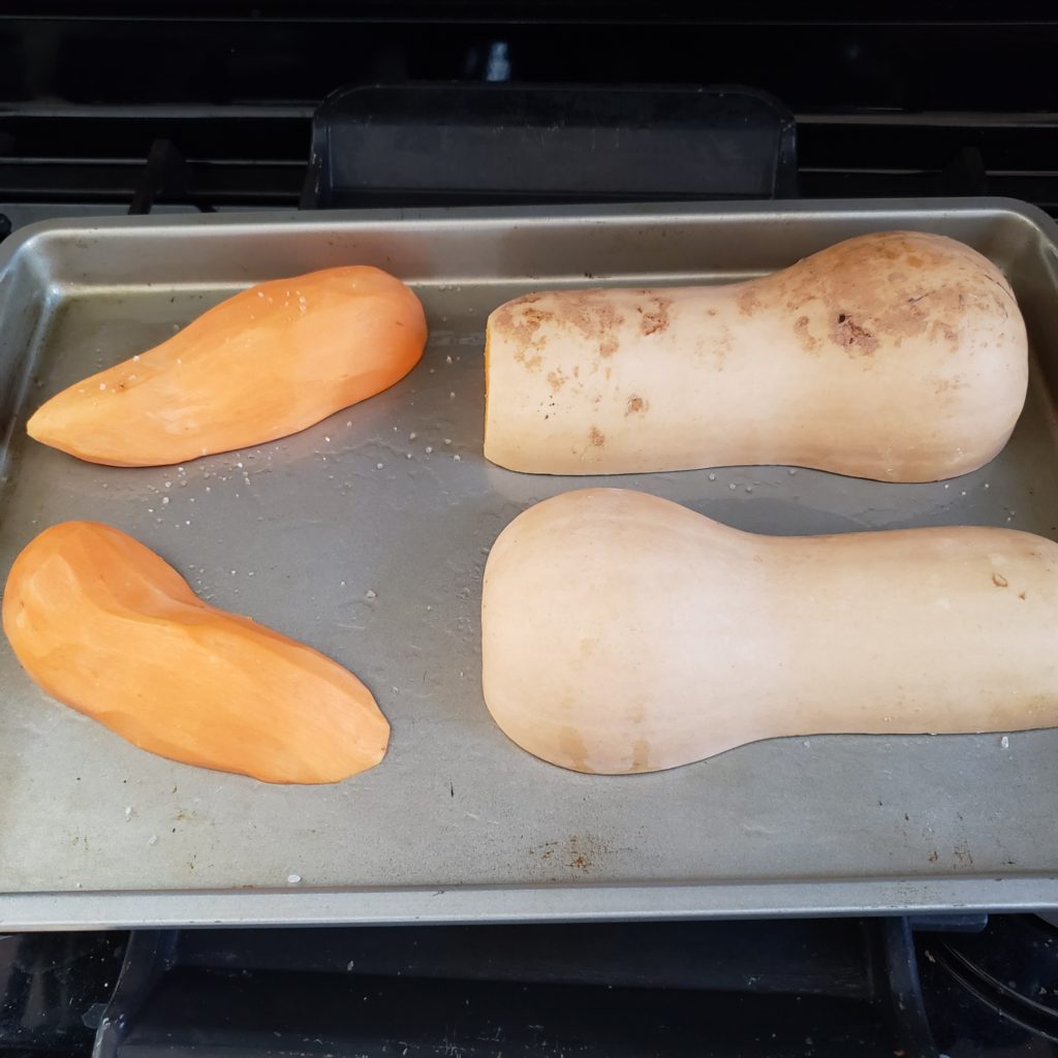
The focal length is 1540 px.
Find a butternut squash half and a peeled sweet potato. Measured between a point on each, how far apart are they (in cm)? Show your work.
Butternut squash half: at (768, 367), depth ≈ 63.7 cm
Peeled sweet potato: at (243, 370), depth ≈ 66.2 cm
Difference across the image ≈ 22.2 cm
Depth difference = 66.2 - 63.7 = 2.5 cm
Total distance = √(difference across the image² + depth difference²) = √(22.2² + 2.5²) = 22.3 cm
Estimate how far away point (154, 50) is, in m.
0.724
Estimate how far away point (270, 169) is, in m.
0.775
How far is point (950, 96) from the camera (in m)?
0.718
